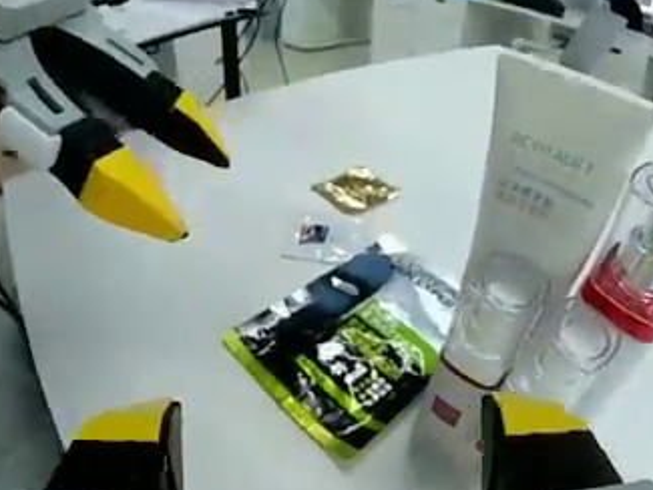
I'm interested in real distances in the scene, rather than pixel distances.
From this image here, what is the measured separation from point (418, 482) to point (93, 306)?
0.25 m

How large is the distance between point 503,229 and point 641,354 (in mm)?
73

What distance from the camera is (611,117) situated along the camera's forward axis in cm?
10.9

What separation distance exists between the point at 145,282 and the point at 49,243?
0.13 metres

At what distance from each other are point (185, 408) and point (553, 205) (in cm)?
21.6

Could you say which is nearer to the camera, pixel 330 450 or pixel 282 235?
pixel 330 450

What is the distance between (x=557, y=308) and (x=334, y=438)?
13.9 cm

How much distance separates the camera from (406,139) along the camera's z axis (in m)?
0.50

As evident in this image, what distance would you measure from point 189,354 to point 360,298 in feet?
0.40

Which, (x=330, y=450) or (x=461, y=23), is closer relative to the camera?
(x=330, y=450)

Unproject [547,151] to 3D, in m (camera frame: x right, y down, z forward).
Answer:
(0.076, -0.031, 0.130)

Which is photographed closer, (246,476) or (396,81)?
(246,476)

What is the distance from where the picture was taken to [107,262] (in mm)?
324

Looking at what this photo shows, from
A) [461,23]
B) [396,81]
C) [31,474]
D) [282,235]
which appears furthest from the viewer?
[461,23]

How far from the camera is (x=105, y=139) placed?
0.519ft

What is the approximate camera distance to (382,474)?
19.9 centimetres

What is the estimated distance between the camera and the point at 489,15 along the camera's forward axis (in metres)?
2.27

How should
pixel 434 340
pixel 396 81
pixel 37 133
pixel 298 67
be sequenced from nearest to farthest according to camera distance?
1. pixel 37 133
2. pixel 434 340
3. pixel 396 81
4. pixel 298 67

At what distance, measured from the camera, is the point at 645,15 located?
3.02 metres

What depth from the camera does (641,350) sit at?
0.386 feet

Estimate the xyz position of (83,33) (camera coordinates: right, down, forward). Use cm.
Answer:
(-13.1, -11.1, 18.0)

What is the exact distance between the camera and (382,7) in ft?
8.64

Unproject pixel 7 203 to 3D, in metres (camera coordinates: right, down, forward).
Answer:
(-0.370, -0.041, 0.390)
